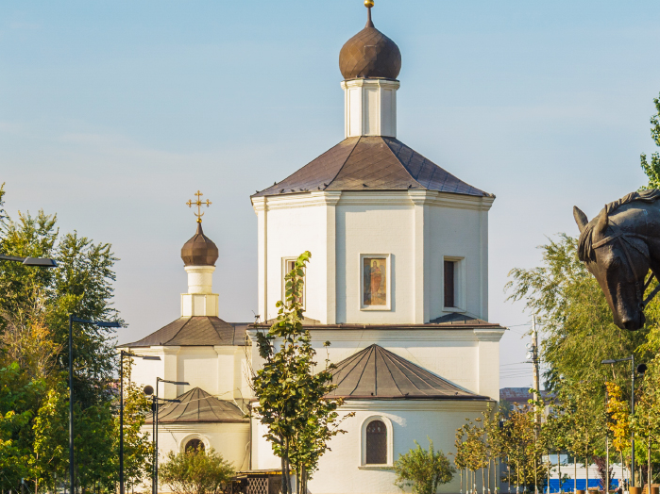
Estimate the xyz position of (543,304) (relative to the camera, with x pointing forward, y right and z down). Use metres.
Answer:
(62.87, 9.19, 2.46)

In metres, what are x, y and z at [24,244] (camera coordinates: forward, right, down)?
(55.29, -11.19, -0.07)

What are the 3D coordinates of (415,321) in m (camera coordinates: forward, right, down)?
(66.99, 3.93, 3.43)

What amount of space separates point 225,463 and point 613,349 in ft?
64.9

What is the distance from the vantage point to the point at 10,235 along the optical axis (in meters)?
56.0

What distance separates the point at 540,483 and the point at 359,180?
1775 cm

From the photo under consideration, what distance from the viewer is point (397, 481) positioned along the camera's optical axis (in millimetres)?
61826

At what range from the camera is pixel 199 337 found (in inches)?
3024

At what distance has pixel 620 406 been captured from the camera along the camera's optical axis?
4327cm

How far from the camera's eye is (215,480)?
63121 mm

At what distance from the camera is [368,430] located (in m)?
62.6

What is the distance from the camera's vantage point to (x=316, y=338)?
66553 millimetres

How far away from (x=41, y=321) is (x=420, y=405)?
19294mm

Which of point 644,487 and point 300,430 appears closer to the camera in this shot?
point 300,430

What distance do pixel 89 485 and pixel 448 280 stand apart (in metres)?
26.0

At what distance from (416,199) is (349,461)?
12.5 metres

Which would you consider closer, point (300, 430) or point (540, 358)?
point (300, 430)

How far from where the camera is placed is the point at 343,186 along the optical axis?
220 feet

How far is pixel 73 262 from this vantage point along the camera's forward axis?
57633 millimetres

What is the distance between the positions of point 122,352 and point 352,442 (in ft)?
42.1

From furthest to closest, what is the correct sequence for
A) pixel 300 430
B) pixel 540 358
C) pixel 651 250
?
pixel 540 358 → pixel 300 430 → pixel 651 250

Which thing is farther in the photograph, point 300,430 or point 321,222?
point 321,222

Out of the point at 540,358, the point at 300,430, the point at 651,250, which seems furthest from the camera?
the point at 540,358
